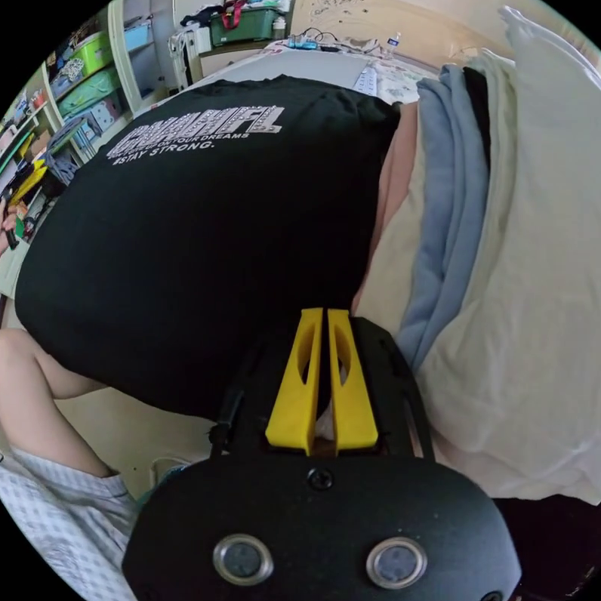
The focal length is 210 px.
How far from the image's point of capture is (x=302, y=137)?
0.27 meters

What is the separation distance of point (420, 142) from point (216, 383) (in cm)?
34.7

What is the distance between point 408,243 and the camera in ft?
0.50

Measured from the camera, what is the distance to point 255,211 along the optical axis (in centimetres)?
21.8

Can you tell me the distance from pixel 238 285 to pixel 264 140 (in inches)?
8.84

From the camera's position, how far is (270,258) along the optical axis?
203 mm

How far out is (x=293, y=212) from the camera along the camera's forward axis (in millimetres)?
218

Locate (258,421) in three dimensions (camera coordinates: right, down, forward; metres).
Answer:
(-0.015, 0.039, 0.063)

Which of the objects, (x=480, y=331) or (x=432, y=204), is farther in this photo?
(x=432, y=204)

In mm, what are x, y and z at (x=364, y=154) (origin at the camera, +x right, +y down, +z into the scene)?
(83, -208, 257)

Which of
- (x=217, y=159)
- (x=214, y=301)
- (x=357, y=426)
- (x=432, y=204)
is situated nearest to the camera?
(x=357, y=426)

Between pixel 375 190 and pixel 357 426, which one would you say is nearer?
pixel 357 426

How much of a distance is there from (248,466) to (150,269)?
0.23 metres

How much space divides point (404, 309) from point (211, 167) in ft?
0.93

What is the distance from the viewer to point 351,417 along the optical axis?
2.43 inches

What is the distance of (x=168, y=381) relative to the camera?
0.703 feet

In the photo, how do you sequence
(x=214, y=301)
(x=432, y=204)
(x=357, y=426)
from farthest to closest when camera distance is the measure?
1. (x=214, y=301)
2. (x=432, y=204)
3. (x=357, y=426)

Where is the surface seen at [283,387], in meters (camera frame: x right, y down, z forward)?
(-0.007, 0.031, 0.074)

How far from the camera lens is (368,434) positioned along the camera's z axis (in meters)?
0.06

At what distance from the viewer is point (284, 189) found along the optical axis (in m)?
0.23

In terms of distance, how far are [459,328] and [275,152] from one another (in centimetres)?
29.2

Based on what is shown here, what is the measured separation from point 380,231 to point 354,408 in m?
0.17

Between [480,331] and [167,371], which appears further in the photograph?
[167,371]
